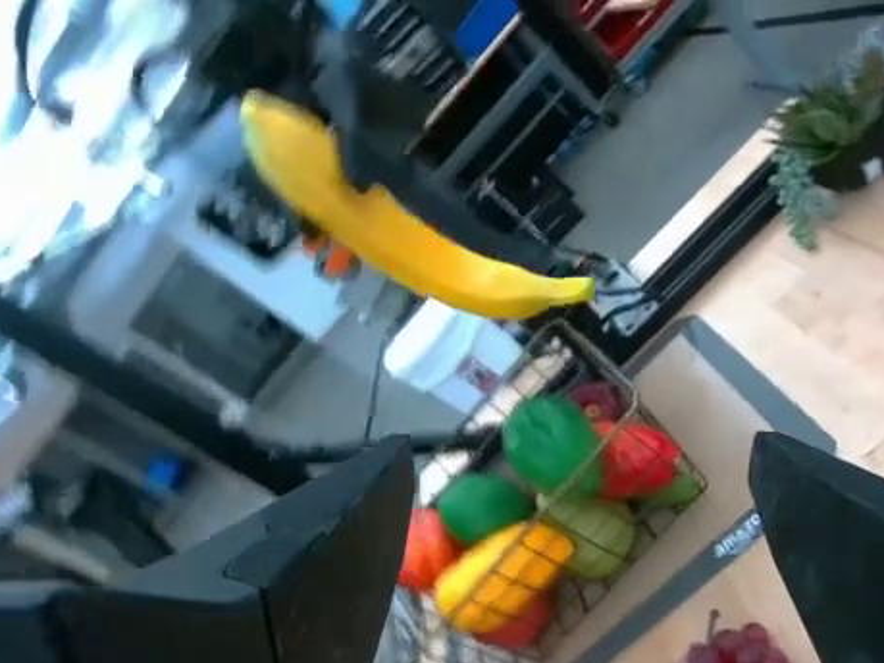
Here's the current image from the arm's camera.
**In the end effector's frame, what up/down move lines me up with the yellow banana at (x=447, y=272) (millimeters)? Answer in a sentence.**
For the arm to point straight at the yellow banana at (x=447, y=272), its up/down shift in the tool frame is 22 millimeters down.

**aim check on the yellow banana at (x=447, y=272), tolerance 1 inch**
Nope

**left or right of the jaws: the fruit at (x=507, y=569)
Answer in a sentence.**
The side of the gripper that the fruit at (x=507, y=569) is on is the left.

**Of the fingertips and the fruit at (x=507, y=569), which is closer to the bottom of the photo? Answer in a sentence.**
The fruit at (x=507, y=569) is closer to the bottom edge than the fingertips.

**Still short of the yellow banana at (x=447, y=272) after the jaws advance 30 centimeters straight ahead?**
Nope

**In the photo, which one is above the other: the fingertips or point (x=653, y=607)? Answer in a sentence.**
The fingertips appear above point (x=653, y=607) in the photo.

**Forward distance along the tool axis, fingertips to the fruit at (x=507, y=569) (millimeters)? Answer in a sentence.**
Looking down the gripper's axis, the fingertips are behind the fruit at (x=507, y=569) by 282 millimeters.

